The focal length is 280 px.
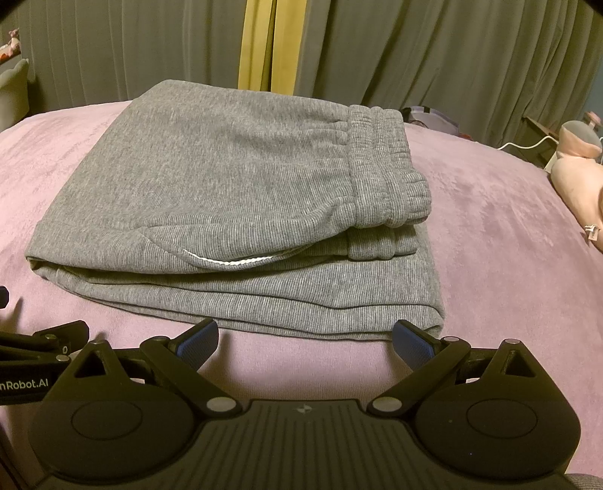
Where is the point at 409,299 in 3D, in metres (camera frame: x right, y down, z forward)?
(0.066, 0.026, 0.166)

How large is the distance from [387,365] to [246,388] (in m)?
0.094

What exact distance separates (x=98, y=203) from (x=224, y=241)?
0.131 m

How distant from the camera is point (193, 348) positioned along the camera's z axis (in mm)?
103

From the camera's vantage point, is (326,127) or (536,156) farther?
(536,156)

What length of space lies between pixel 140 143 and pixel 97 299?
0.506 ft

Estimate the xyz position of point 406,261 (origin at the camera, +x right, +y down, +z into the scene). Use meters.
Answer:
(0.071, 0.002, 0.187)

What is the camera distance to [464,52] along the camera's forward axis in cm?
79.0

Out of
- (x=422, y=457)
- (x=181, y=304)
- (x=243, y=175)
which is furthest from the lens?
(x=243, y=175)

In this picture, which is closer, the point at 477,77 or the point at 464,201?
the point at 464,201

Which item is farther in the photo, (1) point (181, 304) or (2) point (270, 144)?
(2) point (270, 144)

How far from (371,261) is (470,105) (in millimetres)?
1249

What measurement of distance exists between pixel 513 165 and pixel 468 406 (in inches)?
21.49

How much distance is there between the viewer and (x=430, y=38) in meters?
0.778

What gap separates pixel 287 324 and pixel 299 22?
3.628ft

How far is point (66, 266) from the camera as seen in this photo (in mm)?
156

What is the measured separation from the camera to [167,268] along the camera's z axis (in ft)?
0.491

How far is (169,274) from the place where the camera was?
0.167 meters

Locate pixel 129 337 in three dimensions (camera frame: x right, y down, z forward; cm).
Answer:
(-12.5, 5.7, 16.6)

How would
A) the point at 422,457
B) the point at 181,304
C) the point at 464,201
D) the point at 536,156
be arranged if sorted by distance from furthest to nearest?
the point at 536,156 > the point at 464,201 > the point at 181,304 > the point at 422,457

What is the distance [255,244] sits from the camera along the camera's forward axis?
6.02 inches

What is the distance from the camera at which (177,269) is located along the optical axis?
0.151 meters

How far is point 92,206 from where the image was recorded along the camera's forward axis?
177mm
